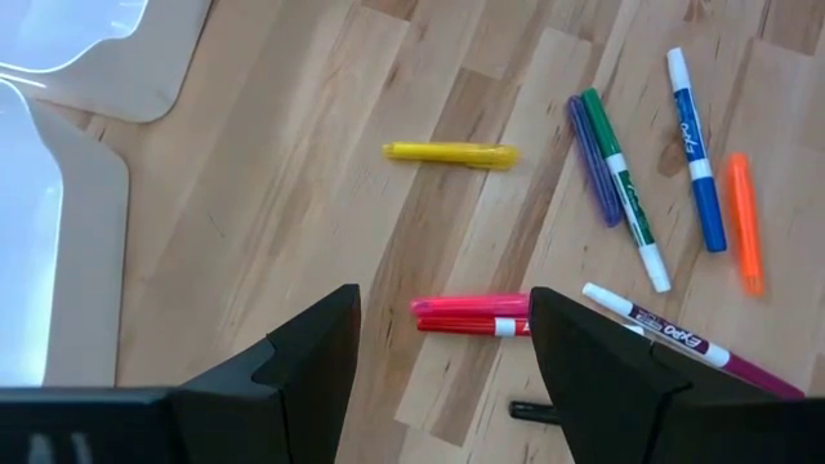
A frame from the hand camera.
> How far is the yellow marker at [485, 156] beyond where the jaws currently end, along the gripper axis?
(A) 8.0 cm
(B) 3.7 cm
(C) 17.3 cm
(C)
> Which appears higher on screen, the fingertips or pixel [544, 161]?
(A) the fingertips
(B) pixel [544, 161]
(B)
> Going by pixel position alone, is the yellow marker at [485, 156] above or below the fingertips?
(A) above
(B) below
(A)
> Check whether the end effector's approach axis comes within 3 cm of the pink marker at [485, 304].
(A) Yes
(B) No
(B)
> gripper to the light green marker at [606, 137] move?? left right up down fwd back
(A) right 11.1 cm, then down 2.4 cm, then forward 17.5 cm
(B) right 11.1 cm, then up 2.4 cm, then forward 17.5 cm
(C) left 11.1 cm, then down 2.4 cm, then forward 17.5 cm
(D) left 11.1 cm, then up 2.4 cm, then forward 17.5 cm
(B)
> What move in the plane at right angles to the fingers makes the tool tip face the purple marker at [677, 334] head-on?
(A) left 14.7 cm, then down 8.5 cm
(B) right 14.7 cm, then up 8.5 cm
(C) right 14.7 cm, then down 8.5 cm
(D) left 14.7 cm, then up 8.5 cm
(C)
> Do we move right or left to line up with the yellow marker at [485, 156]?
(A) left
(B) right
(B)
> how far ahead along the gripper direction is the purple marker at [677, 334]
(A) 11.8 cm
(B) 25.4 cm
(A)
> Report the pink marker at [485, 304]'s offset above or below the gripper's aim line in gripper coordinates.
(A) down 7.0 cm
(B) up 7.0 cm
(A)
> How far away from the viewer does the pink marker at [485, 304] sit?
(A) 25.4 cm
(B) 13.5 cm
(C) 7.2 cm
(A)
